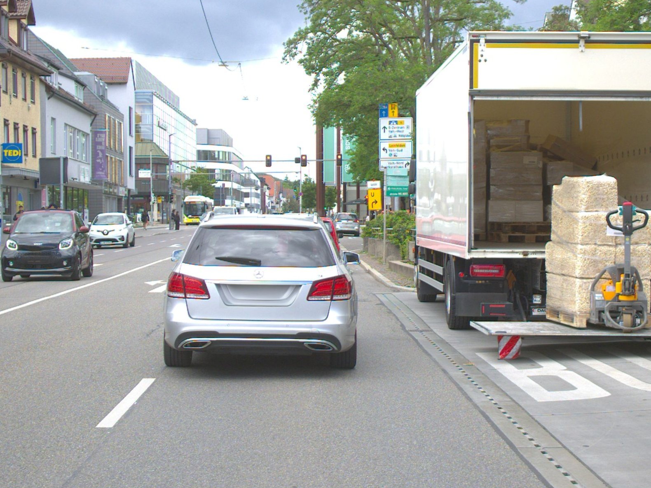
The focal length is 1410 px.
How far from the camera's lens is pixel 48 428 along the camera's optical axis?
32.1 feet

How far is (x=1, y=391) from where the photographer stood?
1166cm

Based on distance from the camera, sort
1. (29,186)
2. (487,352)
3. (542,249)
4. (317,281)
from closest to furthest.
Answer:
(317,281) → (487,352) → (542,249) → (29,186)

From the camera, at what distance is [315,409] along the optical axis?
35.8 feet

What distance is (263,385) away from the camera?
12421 millimetres

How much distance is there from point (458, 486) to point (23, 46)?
6112cm

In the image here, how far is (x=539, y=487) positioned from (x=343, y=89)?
57061 millimetres

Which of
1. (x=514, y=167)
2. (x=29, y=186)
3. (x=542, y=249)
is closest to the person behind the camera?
(x=542, y=249)

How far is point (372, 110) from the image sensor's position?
68497 millimetres

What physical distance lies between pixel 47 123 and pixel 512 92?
59.2 metres

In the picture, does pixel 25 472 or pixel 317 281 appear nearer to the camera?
pixel 25 472

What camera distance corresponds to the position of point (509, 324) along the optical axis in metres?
15.6

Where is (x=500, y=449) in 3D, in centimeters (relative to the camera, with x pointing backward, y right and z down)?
(-915, 113, 132)

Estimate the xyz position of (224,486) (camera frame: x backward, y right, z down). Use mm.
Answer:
(-7905, -567, 1353)

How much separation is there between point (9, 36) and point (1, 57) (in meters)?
2.47

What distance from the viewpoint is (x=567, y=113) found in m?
22.9

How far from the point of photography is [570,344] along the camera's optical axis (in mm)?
16092

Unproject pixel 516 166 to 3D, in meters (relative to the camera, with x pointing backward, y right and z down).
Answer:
(-20.56, 2.78, -1.11)

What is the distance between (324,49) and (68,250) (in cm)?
3785

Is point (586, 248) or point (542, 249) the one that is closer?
point (586, 248)

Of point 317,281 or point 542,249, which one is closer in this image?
point 317,281

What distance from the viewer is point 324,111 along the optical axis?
64.9 meters

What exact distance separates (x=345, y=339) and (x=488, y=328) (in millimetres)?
3519
